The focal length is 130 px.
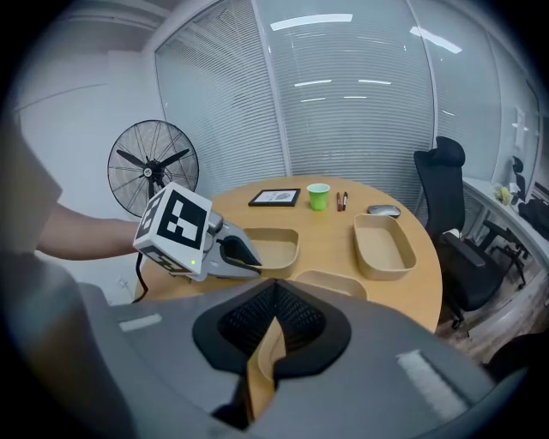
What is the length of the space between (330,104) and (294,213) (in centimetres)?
74.2

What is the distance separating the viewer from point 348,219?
0.365 m

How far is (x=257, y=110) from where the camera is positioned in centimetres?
72.7

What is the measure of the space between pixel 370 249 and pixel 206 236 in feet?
1.087

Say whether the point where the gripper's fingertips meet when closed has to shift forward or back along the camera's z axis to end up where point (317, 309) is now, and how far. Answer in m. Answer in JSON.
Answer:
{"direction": "back", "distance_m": 0.049}

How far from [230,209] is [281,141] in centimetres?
59.1

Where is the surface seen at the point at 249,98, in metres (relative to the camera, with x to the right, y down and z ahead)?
(-0.186, -0.807, 0.688)

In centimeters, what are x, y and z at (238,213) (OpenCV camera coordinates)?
(-15.3, -1.2, 51.6)

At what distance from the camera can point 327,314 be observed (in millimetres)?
52

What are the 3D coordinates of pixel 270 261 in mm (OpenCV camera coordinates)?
(-13, 103, 286)

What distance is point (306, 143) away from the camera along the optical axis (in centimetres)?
78.8

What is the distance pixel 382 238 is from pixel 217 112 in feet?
4.023

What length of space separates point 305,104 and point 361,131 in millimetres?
390

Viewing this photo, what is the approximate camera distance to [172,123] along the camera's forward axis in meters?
0.888

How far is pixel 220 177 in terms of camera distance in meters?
1.102

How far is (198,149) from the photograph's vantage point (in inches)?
39.21

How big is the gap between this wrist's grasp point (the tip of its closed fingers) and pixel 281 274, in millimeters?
140

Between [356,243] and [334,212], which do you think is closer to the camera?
[356,243]

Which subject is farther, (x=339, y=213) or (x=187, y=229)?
(x=339, y=213)

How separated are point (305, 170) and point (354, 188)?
1.433 feet

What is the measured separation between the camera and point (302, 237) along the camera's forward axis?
0.342 metres

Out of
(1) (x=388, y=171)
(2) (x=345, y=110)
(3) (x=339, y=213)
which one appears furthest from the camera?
(1) (x=388, y=171)

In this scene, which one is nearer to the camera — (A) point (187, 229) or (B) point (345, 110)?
(A) point (187, 229)

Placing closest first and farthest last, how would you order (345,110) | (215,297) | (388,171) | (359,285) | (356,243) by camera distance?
(215,297)
(359,285)
(356,243)
(345,110)
(388,171)

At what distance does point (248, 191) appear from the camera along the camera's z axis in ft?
2.358

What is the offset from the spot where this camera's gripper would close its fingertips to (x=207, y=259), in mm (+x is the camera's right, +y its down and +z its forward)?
(-88, 5, 54)

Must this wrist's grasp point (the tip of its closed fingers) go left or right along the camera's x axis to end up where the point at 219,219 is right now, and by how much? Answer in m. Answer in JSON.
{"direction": "left", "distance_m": 0.071}
